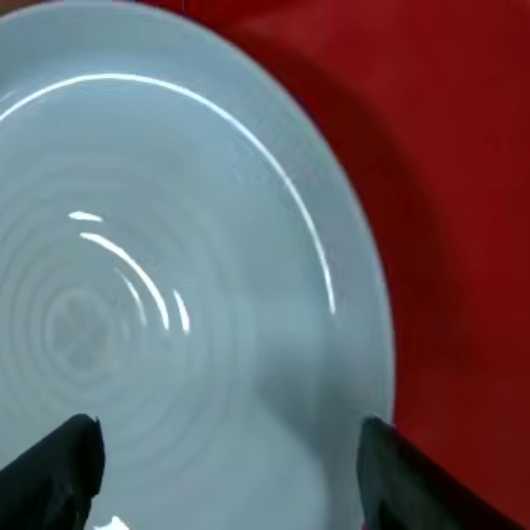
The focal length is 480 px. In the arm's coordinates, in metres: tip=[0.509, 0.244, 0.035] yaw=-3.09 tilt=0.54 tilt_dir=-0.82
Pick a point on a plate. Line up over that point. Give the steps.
Plate: at (114, 264)
Where the gripper would land: (272, 391)
Error right in the image ≈ -0.048 m
Error up in the image ≈ 0.033 m
Image right, in the arm's axes = (cos(yaw), sin(yaw)) = (cos(-3.09), sin(-3.09)) = (-0.999, -0.052)
Image up, in the arm's axes = (-sin(yaw), cos(yaw)) = (0.052, -0.999)
Move = error right × image right + error up × image up = -0.048 × (-0.999, -0.052) + 0.033 × (0.052, -0.999) = (0.050, -0.030) m
Target = tip + move = (0.509, 0.244) + (0.050, -0.030) = (0.559, 0.214) m
Distance to move = √(0.050² + (-0.030)²) = 0.058 m
Lined up before the move (within 0.02 m)? 0.058 ≥ 0.02, so no
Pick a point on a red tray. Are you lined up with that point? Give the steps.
Red tray: at (460, 111)
Where the gripper would land: (272, 391)
Error right in the image ≈ 0.044 m
Error up in the image ≈ 0.071 m
Image right, in the arm's axes = (cos(yaw), sin(yaw)) = (cos(-3.09), sin(-3.09)) = (-0.999, -0.052)
Image up, in the arm's axes = (-sin(yaw), cos(yaw)) = (0.052, -0.999)
Move = error right × image right + error up × image up = 0.044 × (-0.999, -0.052) + 0.071 × (0.052, -0.999) = (-0.040, -0.073) m
Target = tip + move = (0.509, 0.244) + (-0.040, -0.073) = (0.469, 0.171) m
Distance to move = √((-0.040)² + (-0.073)²) = 0.083 m
Lined up (within 0.02 m)? 0.083 ≥ 0.02, so no
